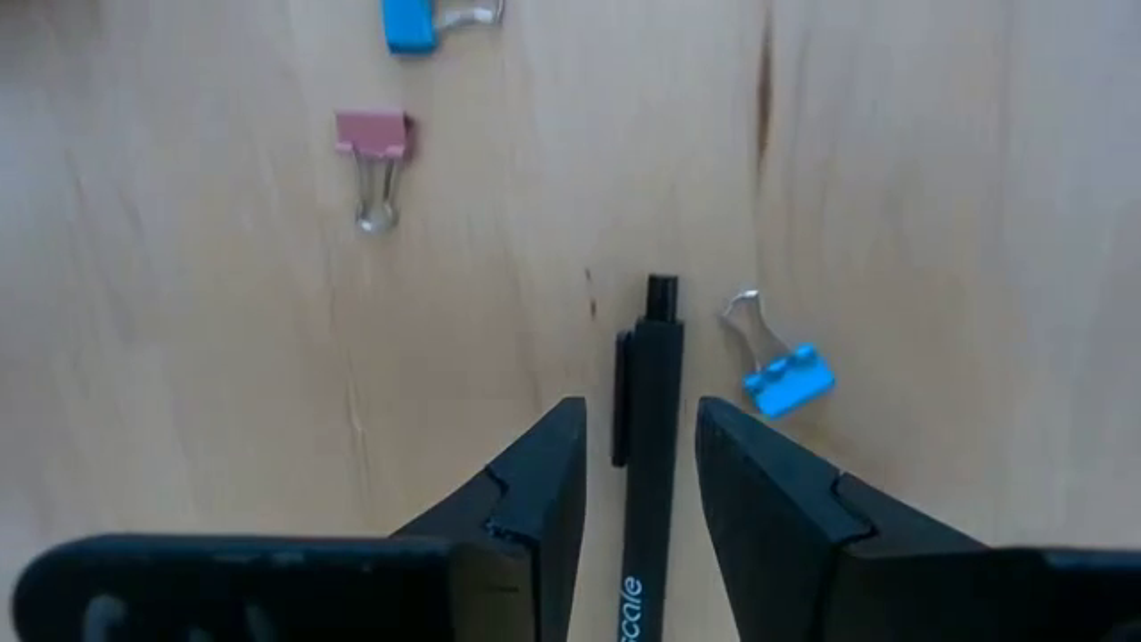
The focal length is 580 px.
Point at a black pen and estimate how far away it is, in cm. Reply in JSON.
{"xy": [646, 448], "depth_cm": 12.8}
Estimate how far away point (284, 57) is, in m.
0.130
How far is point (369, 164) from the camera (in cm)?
13.0
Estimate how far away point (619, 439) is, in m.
0.130
